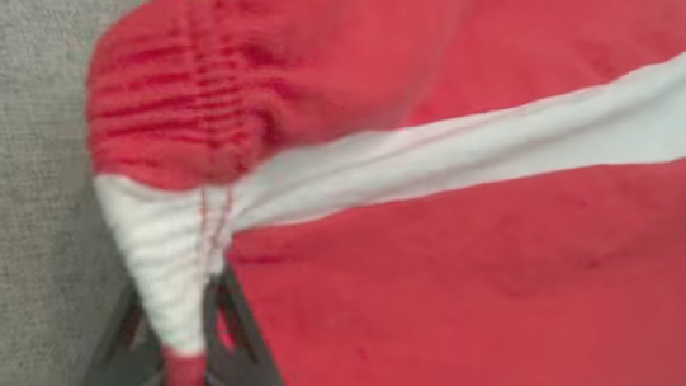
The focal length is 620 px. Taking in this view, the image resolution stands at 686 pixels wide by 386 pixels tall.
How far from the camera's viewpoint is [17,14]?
133 millimetres

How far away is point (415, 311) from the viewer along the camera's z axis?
5.91 inches

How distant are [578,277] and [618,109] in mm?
47

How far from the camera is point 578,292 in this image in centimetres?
18.1

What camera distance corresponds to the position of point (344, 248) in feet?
0.461

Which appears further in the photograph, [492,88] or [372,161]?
[492,88]

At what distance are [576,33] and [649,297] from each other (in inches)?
3.00

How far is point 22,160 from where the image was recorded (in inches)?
4.60

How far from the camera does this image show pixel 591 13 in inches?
8.30

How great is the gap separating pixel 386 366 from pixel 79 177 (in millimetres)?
79

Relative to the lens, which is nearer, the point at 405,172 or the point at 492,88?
the point at 405,172

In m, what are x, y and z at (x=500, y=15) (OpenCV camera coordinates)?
(0.041, -0.048, 0.191)

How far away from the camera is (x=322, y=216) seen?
0.137 meters

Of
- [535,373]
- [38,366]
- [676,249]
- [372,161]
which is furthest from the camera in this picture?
[676,249]

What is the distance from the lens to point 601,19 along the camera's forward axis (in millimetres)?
210

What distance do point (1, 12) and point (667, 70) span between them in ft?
0.598

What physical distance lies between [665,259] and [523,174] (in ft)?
0.189

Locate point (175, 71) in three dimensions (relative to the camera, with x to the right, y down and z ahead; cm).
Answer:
(-2.4, -1.8, 9.0)

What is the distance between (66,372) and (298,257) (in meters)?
0.054

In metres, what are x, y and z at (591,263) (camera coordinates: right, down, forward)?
(0.062, 0.019, 0.181)

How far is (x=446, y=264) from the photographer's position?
0.155 metres

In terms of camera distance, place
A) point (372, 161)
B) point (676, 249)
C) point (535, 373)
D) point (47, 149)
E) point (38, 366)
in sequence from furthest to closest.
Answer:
point (676, 249) > point (535, 373) > point (372, 161) > point (47, 149) > point (38, 366)

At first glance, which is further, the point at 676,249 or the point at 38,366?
the point at 676,249
